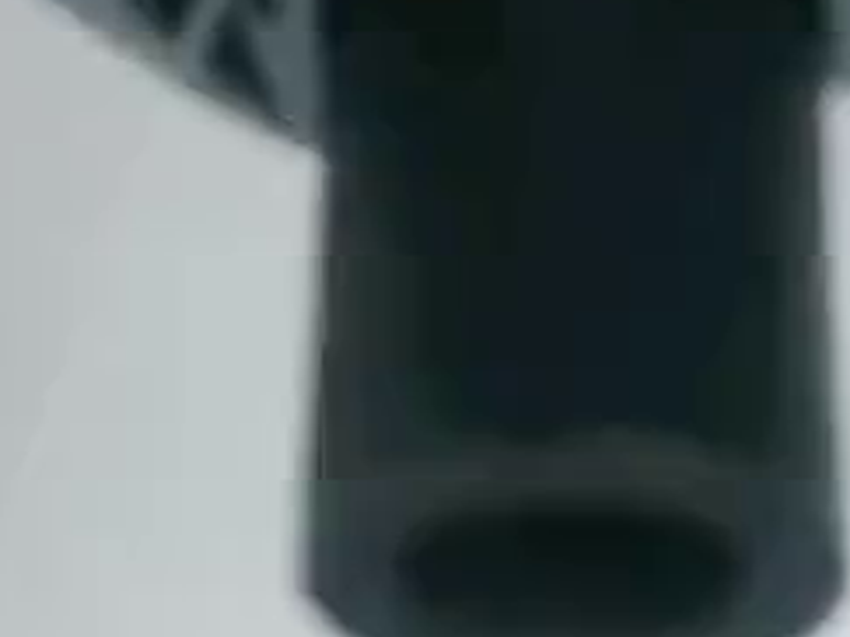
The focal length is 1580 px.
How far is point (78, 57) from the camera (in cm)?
35.2
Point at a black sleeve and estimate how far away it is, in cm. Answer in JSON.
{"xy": [575, 229], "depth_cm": 10.1}
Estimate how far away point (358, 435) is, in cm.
10.3
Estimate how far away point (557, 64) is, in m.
0.105
